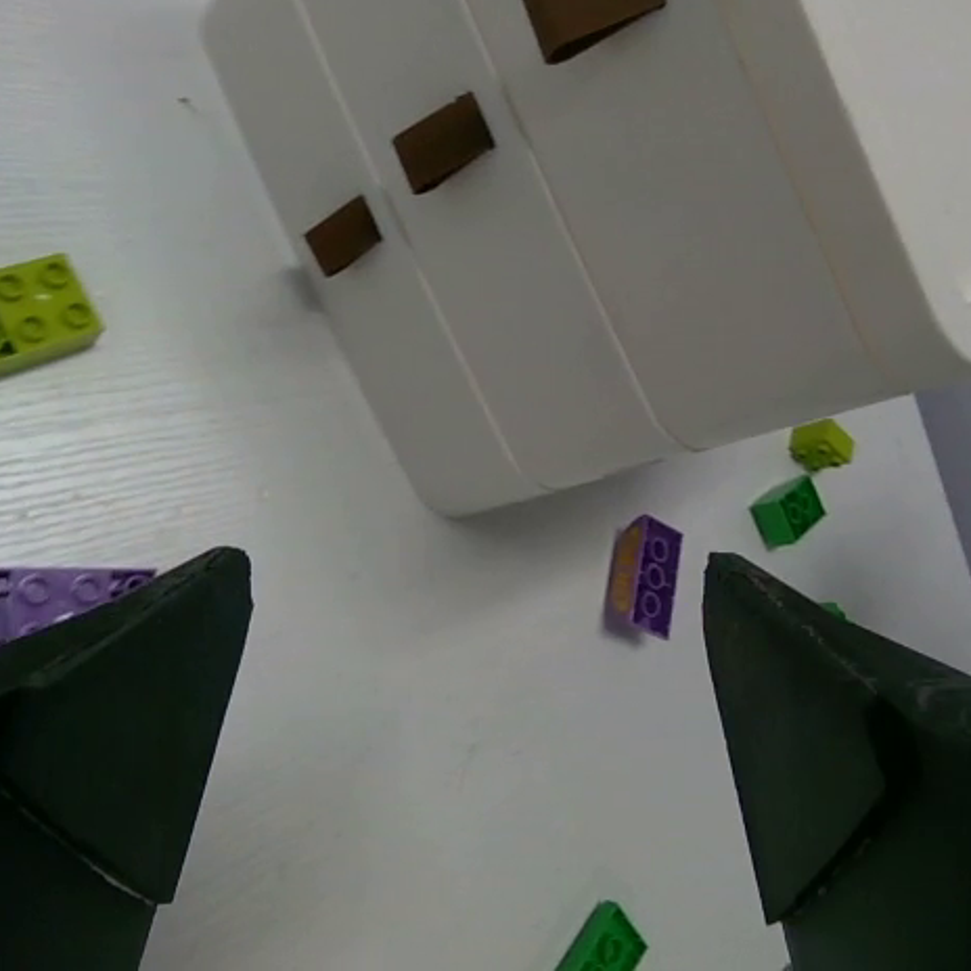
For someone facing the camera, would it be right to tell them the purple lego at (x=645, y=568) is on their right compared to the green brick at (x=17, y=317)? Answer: no
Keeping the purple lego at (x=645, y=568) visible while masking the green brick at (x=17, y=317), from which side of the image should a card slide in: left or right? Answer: left
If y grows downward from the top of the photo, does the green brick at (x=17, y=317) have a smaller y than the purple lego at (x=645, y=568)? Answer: yes
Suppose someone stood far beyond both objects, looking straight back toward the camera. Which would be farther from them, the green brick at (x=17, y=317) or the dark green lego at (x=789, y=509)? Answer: the green brick
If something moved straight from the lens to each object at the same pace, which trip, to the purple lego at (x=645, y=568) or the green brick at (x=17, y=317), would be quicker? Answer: the green brick
